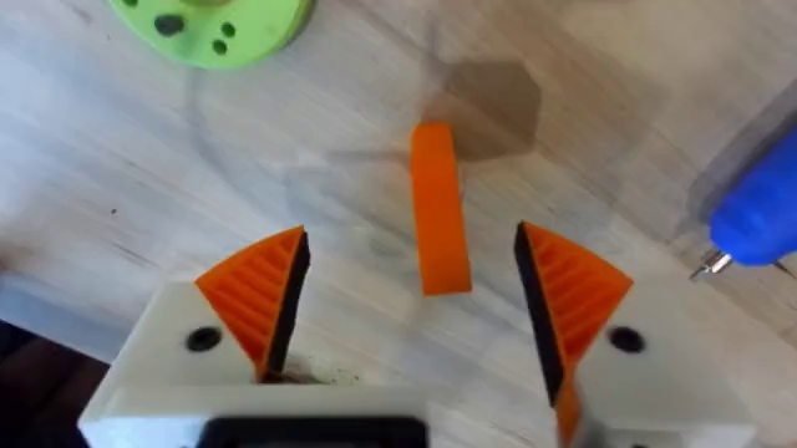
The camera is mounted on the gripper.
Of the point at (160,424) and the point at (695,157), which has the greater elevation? point at (160,424)
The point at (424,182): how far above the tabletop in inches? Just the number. 2.3
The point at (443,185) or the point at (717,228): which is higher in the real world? point at (443,185)
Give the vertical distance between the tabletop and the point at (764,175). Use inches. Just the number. 0.9
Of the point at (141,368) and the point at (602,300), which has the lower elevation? point at (602,300)
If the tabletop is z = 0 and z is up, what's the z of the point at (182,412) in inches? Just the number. 7.0
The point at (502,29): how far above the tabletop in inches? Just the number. 0.0
